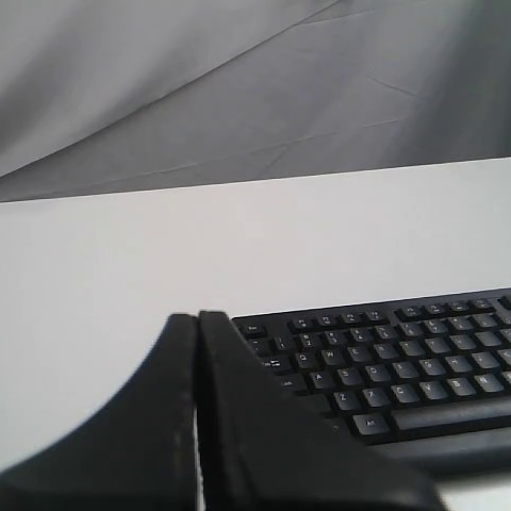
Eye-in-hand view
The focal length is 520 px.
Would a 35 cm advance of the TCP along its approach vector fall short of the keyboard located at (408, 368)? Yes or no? No
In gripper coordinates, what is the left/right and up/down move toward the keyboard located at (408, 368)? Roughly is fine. Right: 0.14 m and down: 0.13 m
